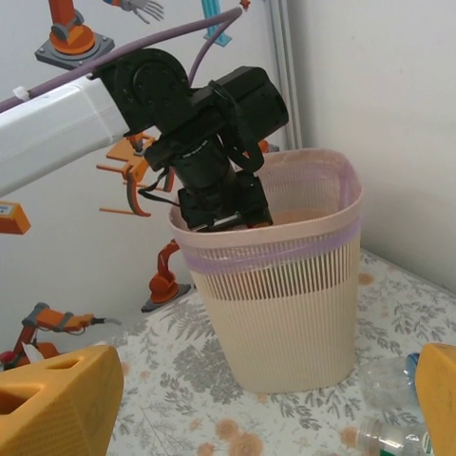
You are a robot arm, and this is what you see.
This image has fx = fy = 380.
### Which side of the cut-off bottle at [391, 438] are the jaws on in the picture, left or right?
A: left
B: right
A

### Considering only down and up in the image, which one backs the gripper off from the cut-off bottle at [391, 438]?
A: up
B: down
A

### Quick check: is the bin at [285, 313] more than 20 centimetres away from the fingertips on the gripper, as the crow flies?
A: Yes
B: No
A

